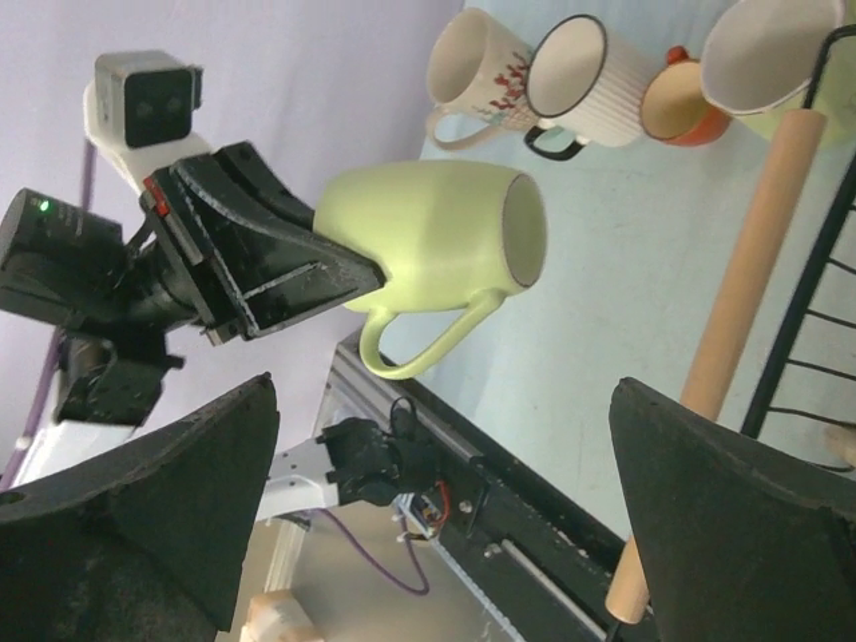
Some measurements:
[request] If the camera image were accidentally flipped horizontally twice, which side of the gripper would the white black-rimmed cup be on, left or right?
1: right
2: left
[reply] 1
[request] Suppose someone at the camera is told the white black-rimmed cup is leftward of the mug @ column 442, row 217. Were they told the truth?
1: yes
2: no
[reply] 2
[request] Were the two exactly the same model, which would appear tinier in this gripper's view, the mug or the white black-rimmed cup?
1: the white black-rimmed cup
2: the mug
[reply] 1
